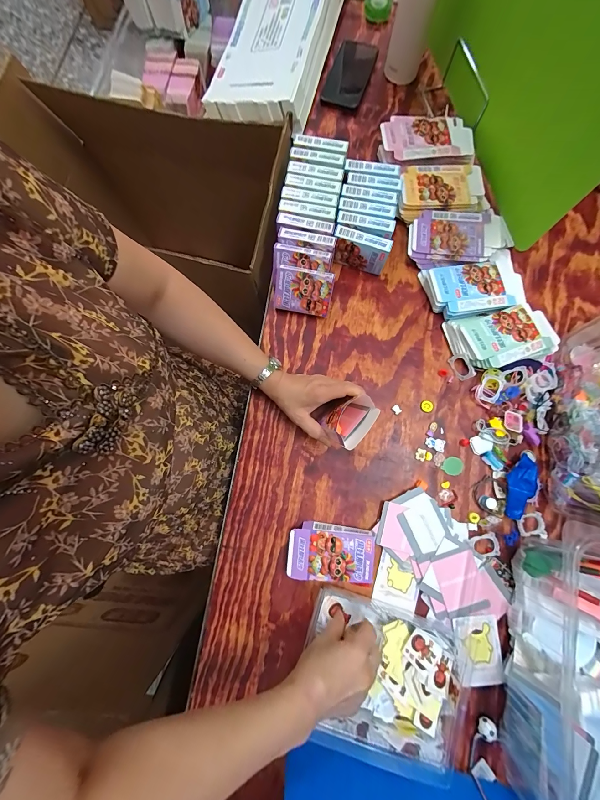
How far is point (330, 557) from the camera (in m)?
0.43
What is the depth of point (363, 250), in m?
0.51
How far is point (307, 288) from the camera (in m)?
0.49
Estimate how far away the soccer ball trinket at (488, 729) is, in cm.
41.3
